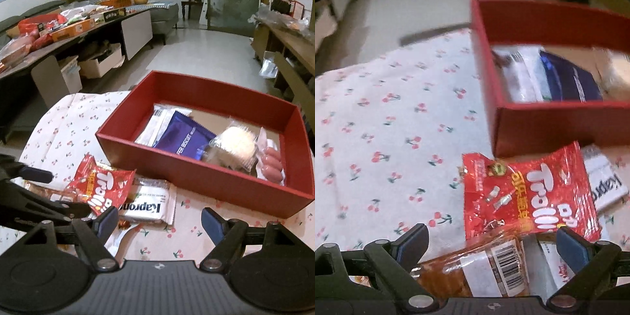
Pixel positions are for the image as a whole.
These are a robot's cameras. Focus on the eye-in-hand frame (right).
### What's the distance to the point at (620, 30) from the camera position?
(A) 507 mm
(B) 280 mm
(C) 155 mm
(B) 280 mm

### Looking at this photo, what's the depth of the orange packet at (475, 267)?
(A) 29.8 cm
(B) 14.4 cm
(B) 14.4 cm

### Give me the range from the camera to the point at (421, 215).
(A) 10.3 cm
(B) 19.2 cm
(B) 19.2 cm

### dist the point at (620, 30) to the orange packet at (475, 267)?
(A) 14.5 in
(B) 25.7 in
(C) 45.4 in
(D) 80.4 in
(A) 14.5 in

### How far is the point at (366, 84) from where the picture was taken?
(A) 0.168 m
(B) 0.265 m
(B) 0.265 m

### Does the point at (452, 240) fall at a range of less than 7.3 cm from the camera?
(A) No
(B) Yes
(A) No

